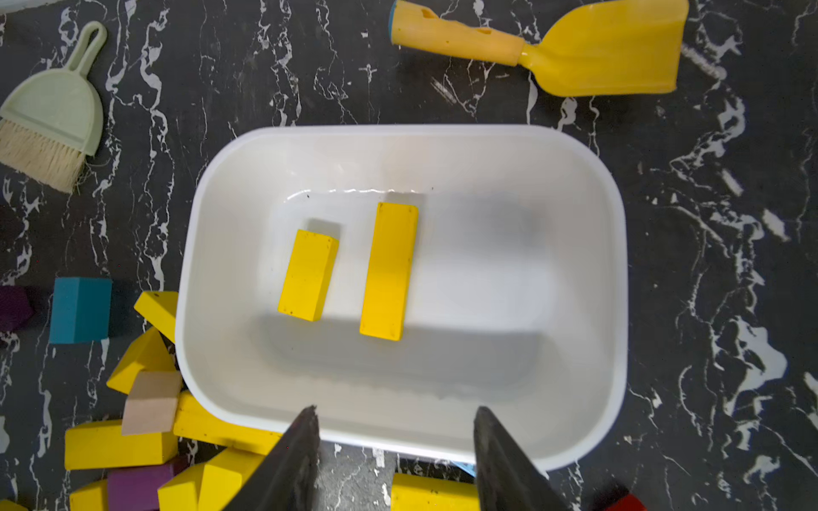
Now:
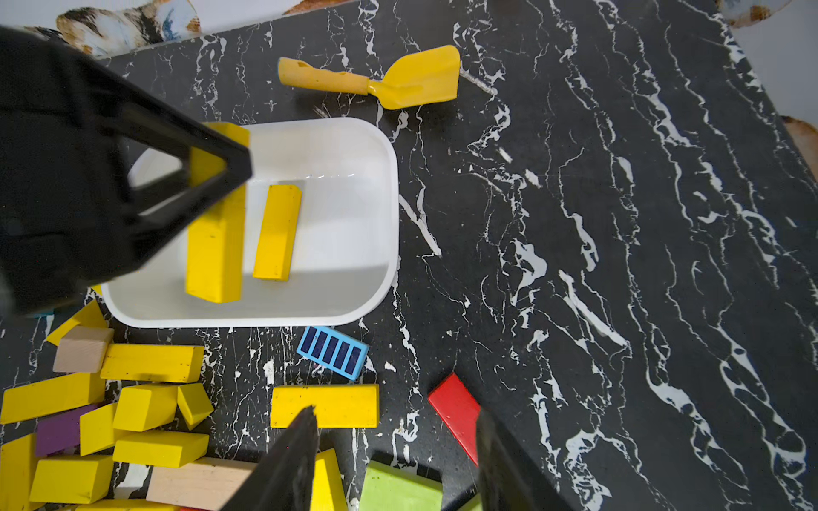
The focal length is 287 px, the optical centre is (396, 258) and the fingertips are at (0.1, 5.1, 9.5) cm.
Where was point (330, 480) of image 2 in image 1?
out of view
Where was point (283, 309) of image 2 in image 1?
[395, 378]
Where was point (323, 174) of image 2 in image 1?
[450, 189]
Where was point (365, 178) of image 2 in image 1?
[521, 206]
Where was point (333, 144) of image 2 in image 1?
[490, 158]
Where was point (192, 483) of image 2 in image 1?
out of view
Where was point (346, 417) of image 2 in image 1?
out of view
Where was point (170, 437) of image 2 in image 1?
out of view
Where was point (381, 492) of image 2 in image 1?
out of view
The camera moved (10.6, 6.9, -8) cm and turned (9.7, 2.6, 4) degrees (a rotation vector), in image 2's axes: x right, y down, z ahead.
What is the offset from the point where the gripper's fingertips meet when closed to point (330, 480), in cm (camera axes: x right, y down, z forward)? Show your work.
Match in image 1: out of view, so can't triangulate
Depth ≈ 22.1 cm
Right of the camera ≈ -5.1 cm
Down from the camera ≈ 16.0 cm
Offset = (right, down, depth) - fingertips = (-5.1, 16.0, 22.1) - (0.1, 5.1, 9.5) = (-5.2, 10.9, 12.6) cm
Would the fingertips close on that exact spot? no
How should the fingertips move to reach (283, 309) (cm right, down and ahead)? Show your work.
Match in image 1: (395, 378)
Lens distortion: small
Corrected for the turn = (395, 378) rotated by (-9.7, -2.6, -4) degrees = (392, 440)
Disparity in y = 440 - 309 = 131 px
Pixels from centre = 440 - 258 = 182 px
Depth = (focal length · move down - pixels from centre · move ahead) / disparity = (287 · 6.9 - 182 · (-8)) / 131 = (1980.3 - (-1456)) / 131 = 3436.3 / 131 = 26.2 cm
Right of the camera ≈ -10.4 cm
Down from the camera ≈ 4.3 cm
Offset = (right, down, depth) - fingertips = (-10.4, 4.3, 26.2) - (0.1, 5.1, 9.5) = (-10.5, -0.8, 16.7) cm
Would the fingertips close on that exact spot? no
